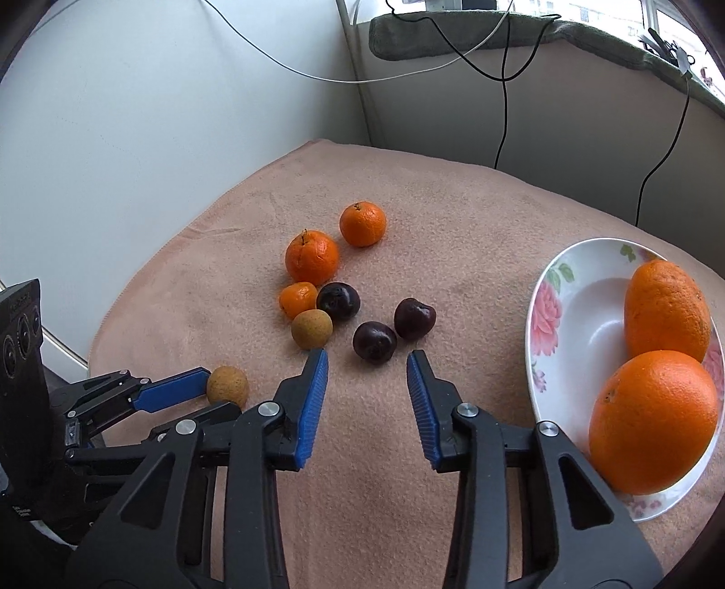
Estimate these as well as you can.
Operator: Is the distance from the camera to the dark plum at pixel x=374, y=341 smaller than the distance from the camera to point x=292, y=186? Reply YES or NO.
Robot: YES
Operator: Please determine how far apart the dark plum at pixel x=374, y=341 and point x=248, y=398 are.
Robot: Approx. 0.088 m
Operator: Point x=133, y=354 is how far from point x=401, y=232?
Robot: Approx. 0.276 m
Operator: How far is point x=133, y=354 from where the picture was taken?
Robot: Approx. 0.194 m
Operator: Report the point-to-point distance between point x=502, y=156 and point x=479, y=410.
Robot: Approx. 0.400 m
